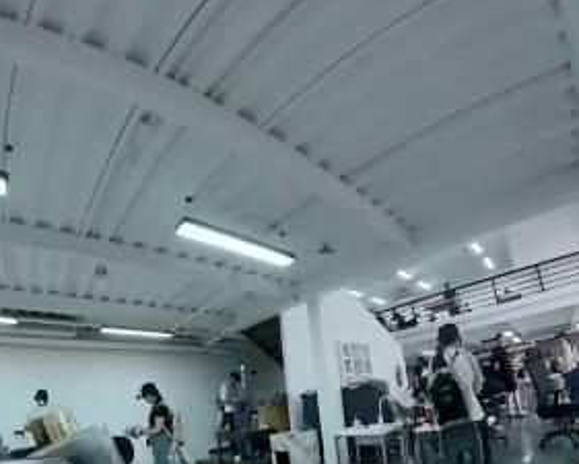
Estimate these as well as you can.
What is the range offset of pixel (x=213, y=293) behind pixel (x=285, y=209)? Give it in meters. Just the number. 1.54
What is the range offset of pixel (x=137, y=357) behind pixel (x=367, y=91)? Give it in meters. Just the number. 3.14
Please report the distance between the lens and pixel (x=308, y=287). Give it in meters. Just the number. 4.40
Report the depth value at pixel (x=95, y=407). Give it in meters. Just the number. 4.37
Estimate the distance that separates pixel (x=367, y=91) and pixel (x=95, y=407). Give it in meters. Just the number. 5.82
I'd like to know the distance between pixel (x=132, y=343) and pixel (x=285, y=209). Give it in meters. Just the number. 4.07
Report the depth value at pixel (x=132, y=343). Give it in meters. Just the number. 5.13
